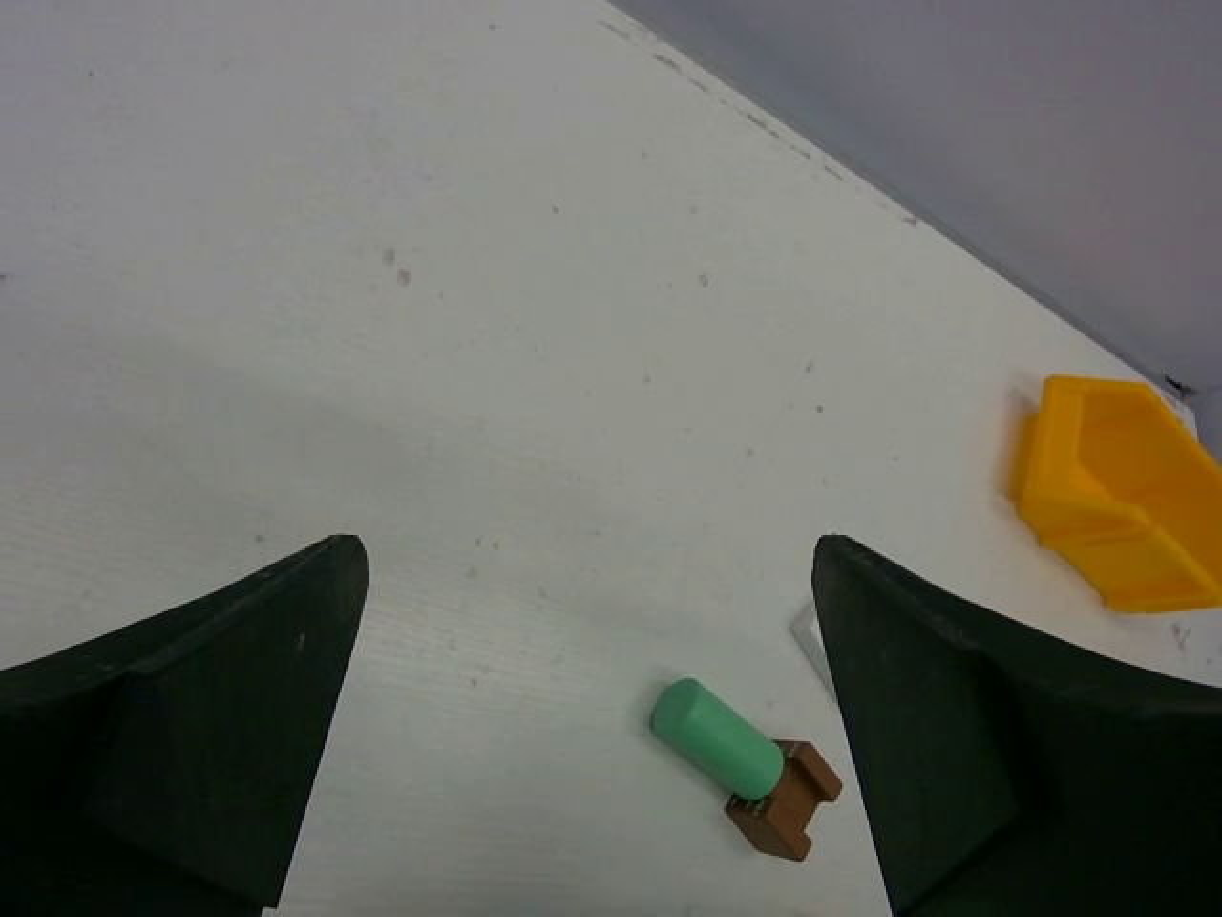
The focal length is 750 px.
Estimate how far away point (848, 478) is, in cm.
46.1
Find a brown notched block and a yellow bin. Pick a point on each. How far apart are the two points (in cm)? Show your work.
Brown notched block: at (774, 822), depth ≈ 33.1 cm
Yellow bin: at (1100, 469), depth ≈ 62.1 cm
Difference in the image plane ≈ 36.9 cm
Depth difference = 62.1 − 33.1 = 29.0 cm
Distance = √(difference in the image plane² + depth difference²) = √(36.9² + 29.0²) = 46.9 cm
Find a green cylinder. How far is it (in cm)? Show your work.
Pixel: (690, 721)
Edge pixels: (661, 695), (774, 786)
Apparent span = √((774 − 661)² + (786 − 695)²) = 145 px
Real span ≈ 6.6 cm
Distance = focal length × real span / apparent span = 750 × 6.6 / 145 = 34.1 cm
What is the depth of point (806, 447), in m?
0.447
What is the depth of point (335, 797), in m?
0.265
